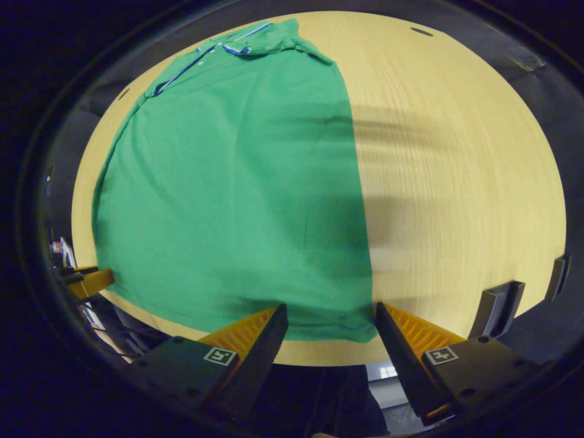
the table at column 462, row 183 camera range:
10.8 centimetres
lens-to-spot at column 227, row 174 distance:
14.1 centimetres
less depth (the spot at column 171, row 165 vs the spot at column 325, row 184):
The spot at column 325, row 184
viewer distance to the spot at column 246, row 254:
13.3 centimetres
